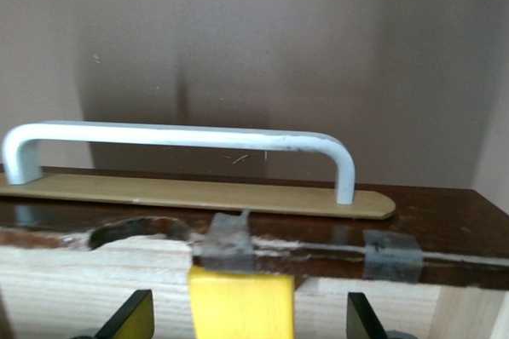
Is the handle found on the right side of the jaws from the camera's view?
a: No
b: Yes
a
How far should the hand move laterally to line up with the yellow block (m)?
0.004 m left.
If I want the jaws centered on the handle vertically in the wrist view, how far up or down do I go?
a: 0.075 m up
b: 0.075 m down
a
